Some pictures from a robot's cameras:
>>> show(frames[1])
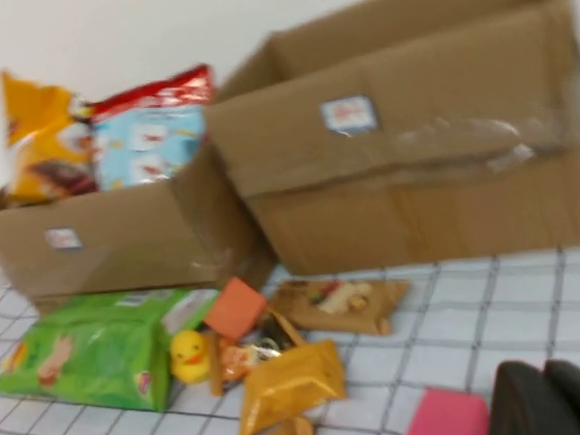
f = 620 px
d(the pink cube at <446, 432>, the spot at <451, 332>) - 12.1 cm.
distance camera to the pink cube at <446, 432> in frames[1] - 34.5 cm.
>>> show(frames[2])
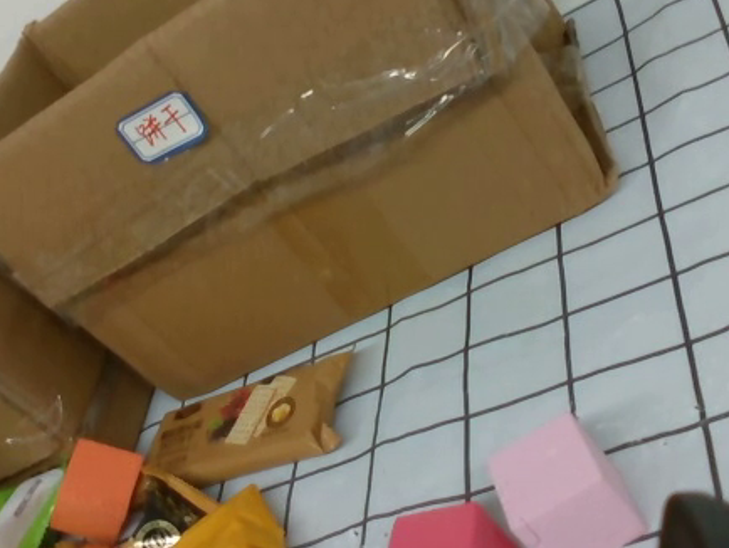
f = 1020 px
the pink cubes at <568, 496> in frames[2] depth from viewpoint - 34.2 cm.
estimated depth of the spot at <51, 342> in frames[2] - 54.9 cm.
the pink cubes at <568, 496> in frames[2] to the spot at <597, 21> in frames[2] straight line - 34.4 cm.
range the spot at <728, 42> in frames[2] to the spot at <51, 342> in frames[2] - 38.2 cm.
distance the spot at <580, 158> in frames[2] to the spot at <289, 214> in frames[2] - 13.7 cm.
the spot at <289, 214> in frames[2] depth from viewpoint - 48.6 cm.
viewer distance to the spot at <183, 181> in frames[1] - 51.9 cm.
